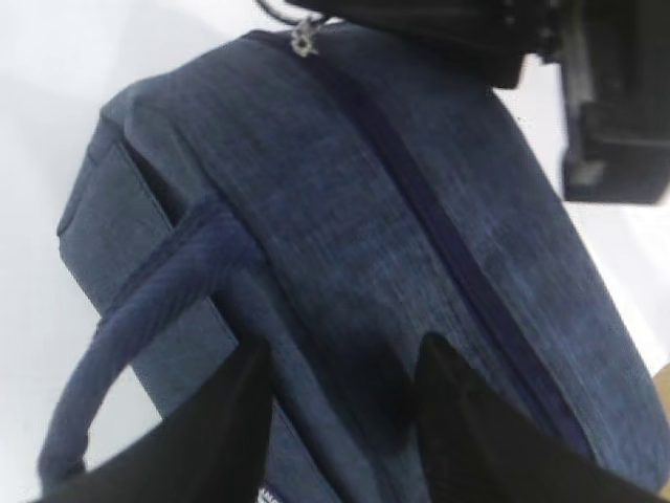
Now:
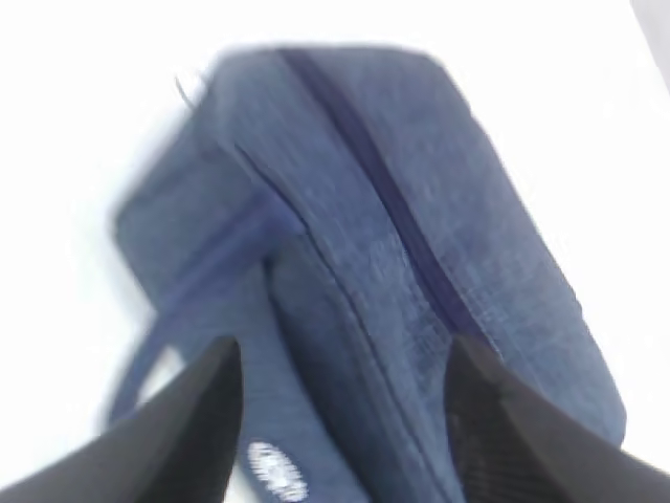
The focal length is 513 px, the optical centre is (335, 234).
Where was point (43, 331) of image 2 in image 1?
[14, 207]
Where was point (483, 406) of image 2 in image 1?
on the gripper
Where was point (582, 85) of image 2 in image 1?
out of view
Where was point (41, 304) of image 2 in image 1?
[6, 183]
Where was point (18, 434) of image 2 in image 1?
[10, 299]
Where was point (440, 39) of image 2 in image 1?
out of view
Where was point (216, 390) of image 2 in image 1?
on the gripper
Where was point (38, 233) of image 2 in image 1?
out of view
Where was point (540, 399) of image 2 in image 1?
on the gripper
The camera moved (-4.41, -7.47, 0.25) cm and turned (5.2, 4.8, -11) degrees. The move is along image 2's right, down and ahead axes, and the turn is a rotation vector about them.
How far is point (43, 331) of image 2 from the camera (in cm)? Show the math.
Match in image 1: (14, 207)
Lens distortion: small
Corrected for the turn = (14, 207) rotated by (-5.2, -4.8, 11) degrees = (-39, 185)
Shift in y = 185 − 331 = -146 px
Pixels from centre = 185 − 234 = -49 px
Depth = (focal length × move down − pixels from centre × move ahead) ÷ shift = (513 × (-7.47) − (-49) × 0.25) ÷ (-146) = (-3832.11 − (-12.25)) ÷ (-146) = -3819.86 ÷ (-146) = 26.2 cm
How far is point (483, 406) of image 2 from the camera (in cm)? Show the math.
Match in image 1: it moves with the camera, so can't triangulate
Depth by eye ≈ 9.3 cm
